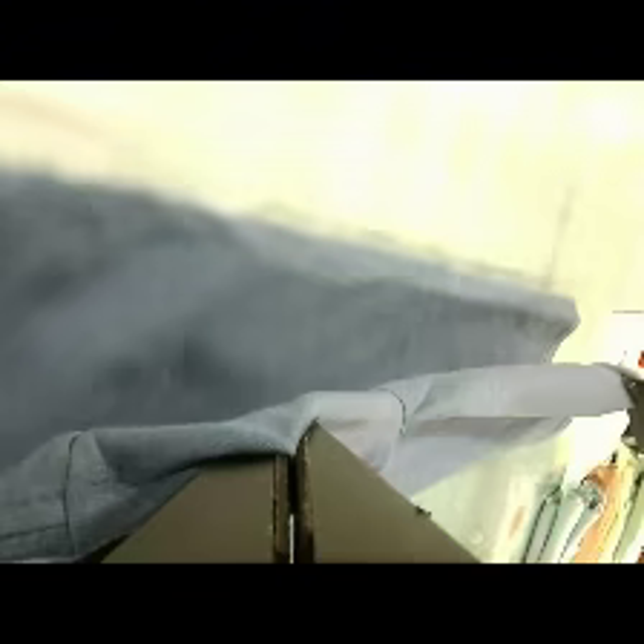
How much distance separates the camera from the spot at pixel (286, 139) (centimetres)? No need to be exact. 28 centimetres
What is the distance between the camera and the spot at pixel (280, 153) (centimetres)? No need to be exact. 28 centimetres
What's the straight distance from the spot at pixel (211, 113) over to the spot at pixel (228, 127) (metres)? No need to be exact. 0.01 metres
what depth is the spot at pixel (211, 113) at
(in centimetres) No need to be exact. 25 centimetres
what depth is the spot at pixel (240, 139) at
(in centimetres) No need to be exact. 26 centimetres
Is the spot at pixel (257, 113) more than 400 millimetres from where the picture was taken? no
